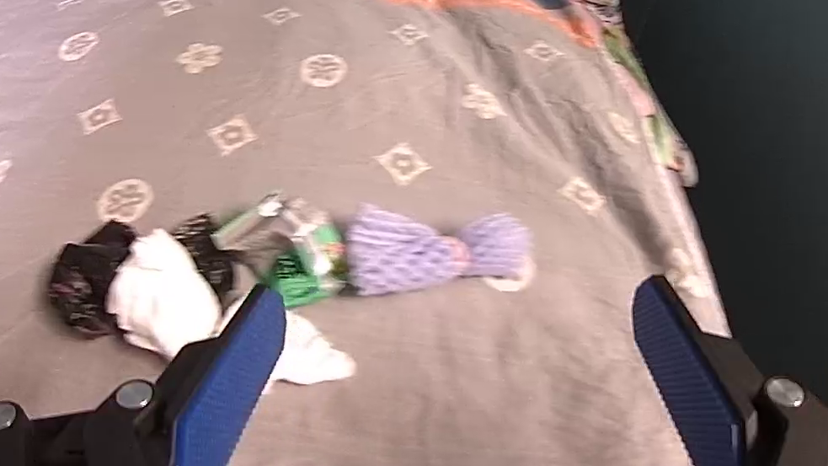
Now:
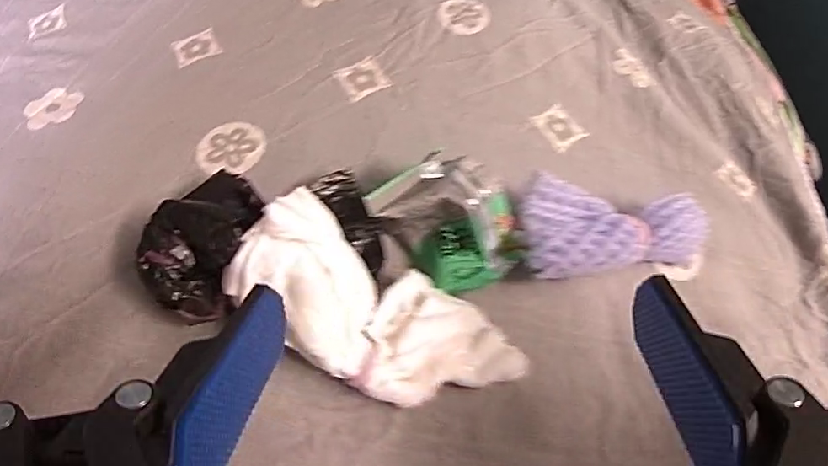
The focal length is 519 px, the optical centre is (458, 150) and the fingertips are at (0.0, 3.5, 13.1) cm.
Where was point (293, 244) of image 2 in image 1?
[154, 273]
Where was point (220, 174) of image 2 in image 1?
[110, 223]
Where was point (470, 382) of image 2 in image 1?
[300, 380]
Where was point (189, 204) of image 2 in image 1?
[85, 247]
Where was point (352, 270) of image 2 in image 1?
[201, 292]
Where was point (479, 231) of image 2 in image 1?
[306, 257]
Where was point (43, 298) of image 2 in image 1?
out of view
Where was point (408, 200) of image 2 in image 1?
[249, 235]
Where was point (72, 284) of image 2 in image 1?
[5, 315]
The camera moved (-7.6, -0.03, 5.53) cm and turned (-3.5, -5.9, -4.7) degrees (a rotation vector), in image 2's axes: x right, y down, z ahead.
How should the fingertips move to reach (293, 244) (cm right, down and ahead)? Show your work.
Same point in image 1: (154, 273)
Lens distortion: too large to triangulate
Depth by eye ≈ 20.8 cm
Right of the camera ≈ -6.9 cm
Down from the camera ≈ 4.0 cm
Offset = (right, down, depth) - fingertips = (-6.9, 4.0, 20.8) - (0.0, 3.5, 13.1) = (-6.9, 0.5, 7.7) cm
Between the fingers? no
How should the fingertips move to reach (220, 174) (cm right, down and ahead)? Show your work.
Same point in image 1: (110, 223)
Lens distortion: too large to triangulate
Depth by eye ≈ 25.0 cm
Right of the camera ≈ -12.4 cm
Down from the camera ≈ 1.3 cm
Offset = (right, down, depth) - fingertips = (-12.4, 1.3, 25.0) - (0.0, 3.5, 13.1) = (-12.4, -2.2, 11.9) cm
Between the fingers? no
